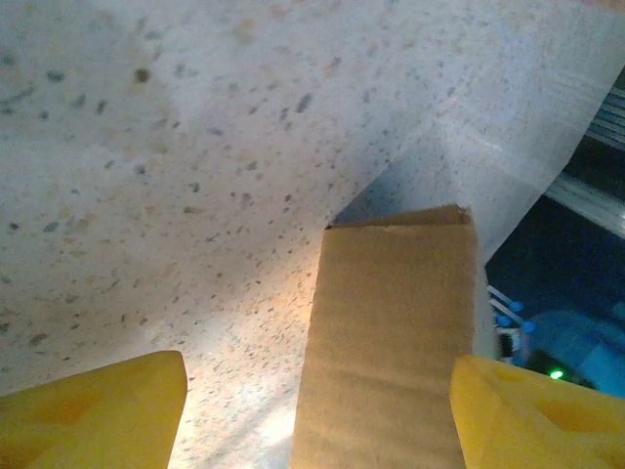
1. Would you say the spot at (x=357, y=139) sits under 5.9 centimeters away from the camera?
No
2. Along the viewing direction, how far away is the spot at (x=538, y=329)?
Approx. 72.9 centimeters
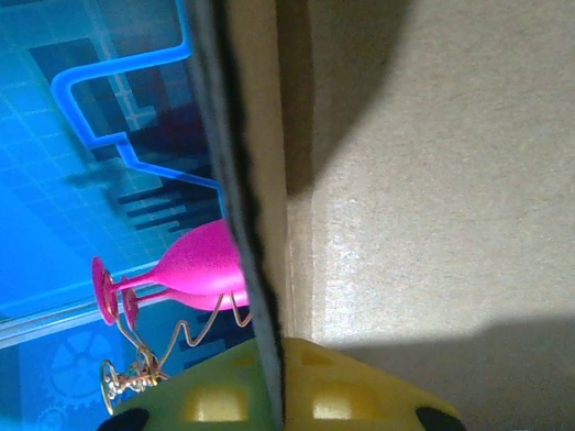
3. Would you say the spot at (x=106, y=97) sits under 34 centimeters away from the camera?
No
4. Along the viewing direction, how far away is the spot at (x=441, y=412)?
Approx. 6.3 centimeters
